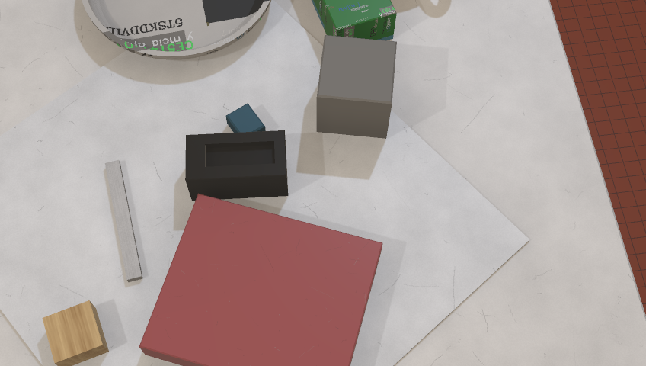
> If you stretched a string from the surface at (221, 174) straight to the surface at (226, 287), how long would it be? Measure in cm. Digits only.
7.7
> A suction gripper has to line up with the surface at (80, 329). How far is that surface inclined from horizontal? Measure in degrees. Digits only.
0
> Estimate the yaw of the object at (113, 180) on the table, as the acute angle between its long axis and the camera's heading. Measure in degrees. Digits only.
17
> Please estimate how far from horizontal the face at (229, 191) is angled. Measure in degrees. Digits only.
90
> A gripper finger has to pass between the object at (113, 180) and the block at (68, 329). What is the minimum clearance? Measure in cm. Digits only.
2.7
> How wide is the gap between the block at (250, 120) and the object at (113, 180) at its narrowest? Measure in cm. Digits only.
8.3
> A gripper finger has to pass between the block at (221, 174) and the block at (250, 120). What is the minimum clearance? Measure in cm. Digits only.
0.6
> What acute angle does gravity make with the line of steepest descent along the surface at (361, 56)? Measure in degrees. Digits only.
90
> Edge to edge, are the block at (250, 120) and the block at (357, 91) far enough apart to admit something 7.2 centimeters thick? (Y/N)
N
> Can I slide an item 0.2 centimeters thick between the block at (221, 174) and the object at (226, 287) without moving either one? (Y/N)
Y
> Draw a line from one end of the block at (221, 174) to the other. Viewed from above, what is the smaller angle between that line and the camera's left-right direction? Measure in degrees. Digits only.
3
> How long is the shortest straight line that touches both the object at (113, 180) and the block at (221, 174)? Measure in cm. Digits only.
4.4
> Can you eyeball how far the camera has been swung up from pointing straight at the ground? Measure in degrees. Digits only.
25
